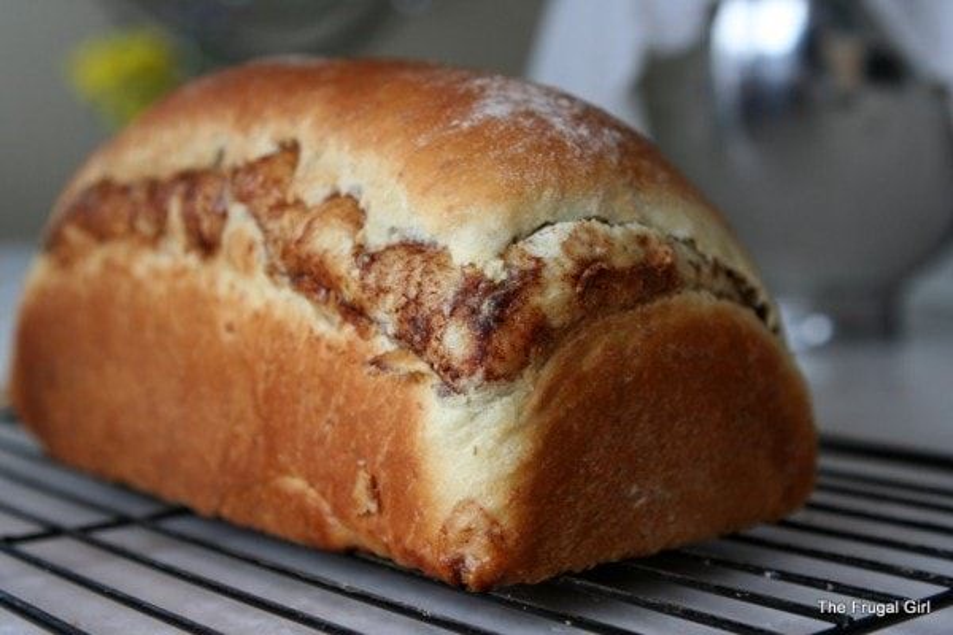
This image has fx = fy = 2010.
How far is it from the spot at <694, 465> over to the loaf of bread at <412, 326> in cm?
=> 8.1
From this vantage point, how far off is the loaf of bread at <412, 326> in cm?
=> 45.6
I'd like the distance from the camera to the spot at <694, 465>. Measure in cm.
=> 48.7
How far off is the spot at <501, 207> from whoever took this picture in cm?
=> 45.0
